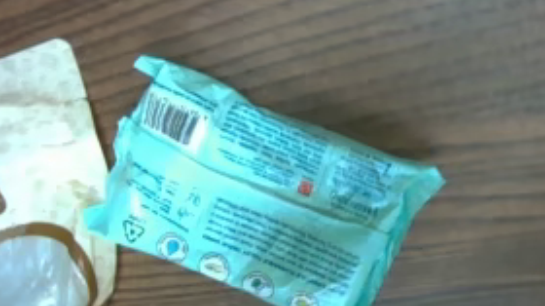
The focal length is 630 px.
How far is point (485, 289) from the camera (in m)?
0.275
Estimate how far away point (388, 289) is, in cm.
27.7
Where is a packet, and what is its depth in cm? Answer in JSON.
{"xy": [254, 199], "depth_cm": 24.7}
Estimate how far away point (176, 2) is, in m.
0.258
